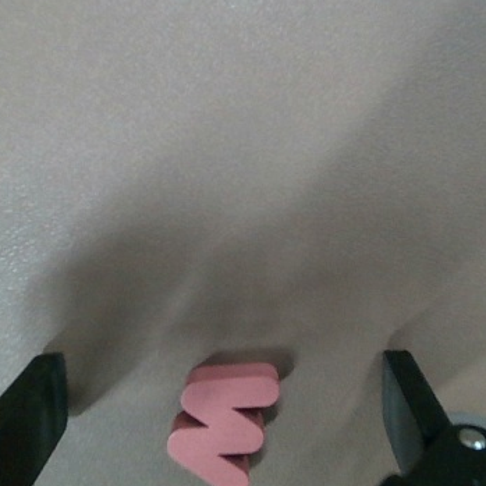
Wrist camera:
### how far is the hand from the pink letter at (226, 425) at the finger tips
0.024 m

